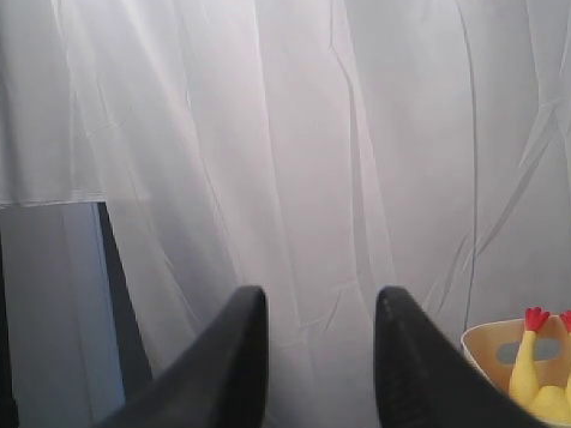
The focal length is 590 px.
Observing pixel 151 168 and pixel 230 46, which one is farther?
pixel 151 168

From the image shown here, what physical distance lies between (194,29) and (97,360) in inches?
25.74

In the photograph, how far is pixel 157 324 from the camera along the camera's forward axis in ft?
3.277

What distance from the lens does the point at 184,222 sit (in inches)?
35.65

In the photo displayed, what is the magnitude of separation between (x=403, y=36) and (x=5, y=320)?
2.187 ft

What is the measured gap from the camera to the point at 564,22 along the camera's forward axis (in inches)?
28.90

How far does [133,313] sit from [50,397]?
0.278 m

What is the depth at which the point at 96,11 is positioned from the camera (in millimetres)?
855

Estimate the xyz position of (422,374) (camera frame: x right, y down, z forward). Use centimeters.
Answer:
(1.9, 2.2, 8.4)

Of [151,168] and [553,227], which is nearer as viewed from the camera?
[553,227]

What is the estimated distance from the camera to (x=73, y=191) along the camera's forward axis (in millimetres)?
941

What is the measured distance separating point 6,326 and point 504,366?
659mm

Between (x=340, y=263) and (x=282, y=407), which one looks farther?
(x=282, y=407)

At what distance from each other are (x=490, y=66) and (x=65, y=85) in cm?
62.2

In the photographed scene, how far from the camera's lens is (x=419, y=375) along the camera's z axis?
3.31 inches

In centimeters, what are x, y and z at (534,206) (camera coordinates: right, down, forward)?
(34.1, -1.0, 79.8)

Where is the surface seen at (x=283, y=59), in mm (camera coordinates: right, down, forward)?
(-3, -212, 798)

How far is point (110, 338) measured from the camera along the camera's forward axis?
1105 mm

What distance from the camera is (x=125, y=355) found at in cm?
109.1

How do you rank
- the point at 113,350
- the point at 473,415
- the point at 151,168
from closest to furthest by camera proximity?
1. the point at 473,415
2. the point at 151,168
3. the point at 113,350

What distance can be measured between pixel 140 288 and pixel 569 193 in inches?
26.18

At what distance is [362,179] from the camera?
2.691 ft

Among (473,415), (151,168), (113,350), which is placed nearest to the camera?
(473,415)
